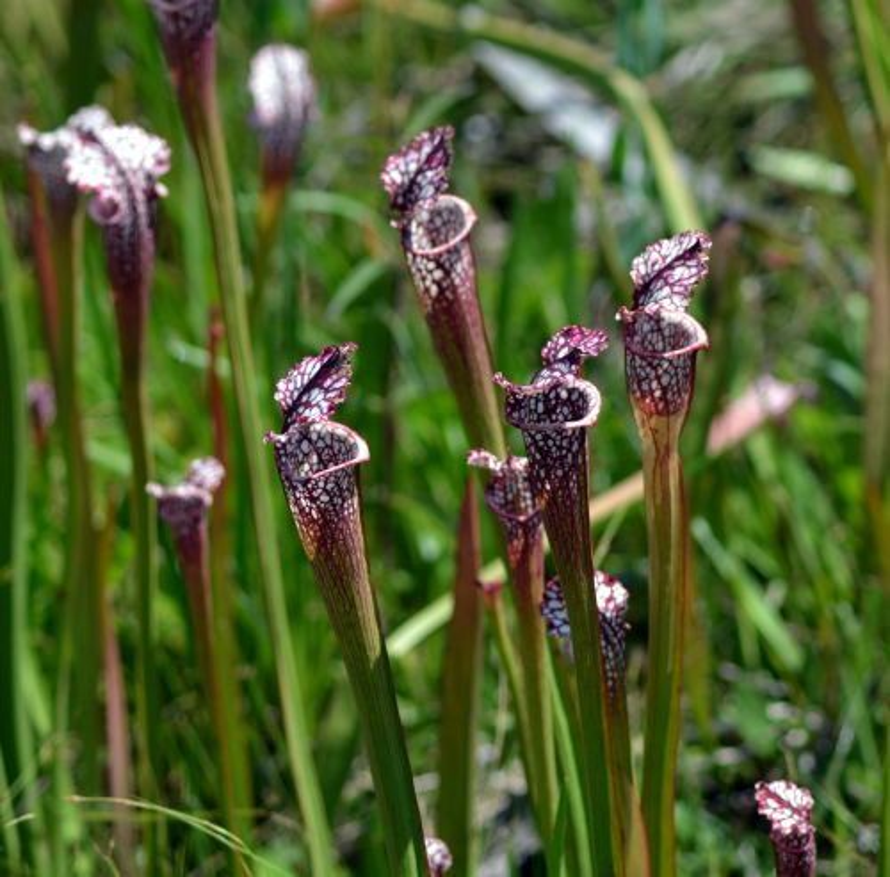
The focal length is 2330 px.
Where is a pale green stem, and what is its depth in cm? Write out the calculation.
Pixel: (77, 522)
Endpoints: (66, 217), (93, 794)
Size in the image = √((93 - 66)² + (794 - 217)²) = 578 px
Physical size ≈ 34.3 cm
Distance from the camera = focal length × physical size / size in the image = 2330 × 34.3 / 578 = 138.3 cm
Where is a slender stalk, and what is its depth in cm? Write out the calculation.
Pixel: (248, 426)
Endpoints: (191, 77), (319, 867)
Size in the image = √((319 - 191)² + (867 - 77)²) = 800 px
Physical size ≈ 40.9 cm
Distance from the camera = focal length × physical size / size in the image = 2330 × 40.9 / 800 = 119.1 cm
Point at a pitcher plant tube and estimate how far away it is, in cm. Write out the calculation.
Pixel: (130, 283)
Endpoints: (104, 112), (152, 796)
Size in the image = √((152 - 104)² + (796 - 112)²) = 686 px
Physical size ≈ 36.7 cm
Distance from the camera = focal length × physical size / size in the image = 2330 × 36.7 / 686 = 124.7 cm
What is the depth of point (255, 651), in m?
1.72
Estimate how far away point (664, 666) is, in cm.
105.8
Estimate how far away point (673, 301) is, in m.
1.01
